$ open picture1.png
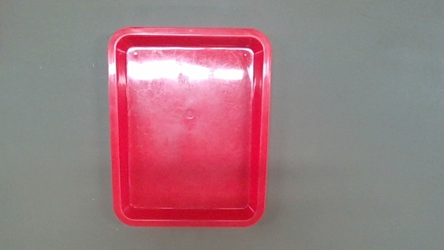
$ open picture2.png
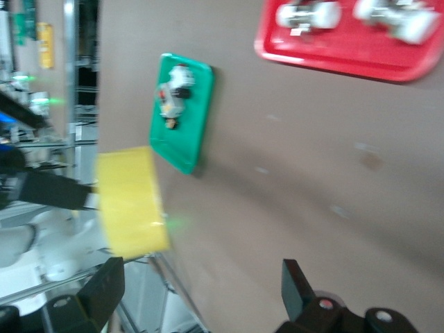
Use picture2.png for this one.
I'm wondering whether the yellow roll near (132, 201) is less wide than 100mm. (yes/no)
Yes.

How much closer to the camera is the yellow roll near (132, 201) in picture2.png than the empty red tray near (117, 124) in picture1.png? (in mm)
253mm.

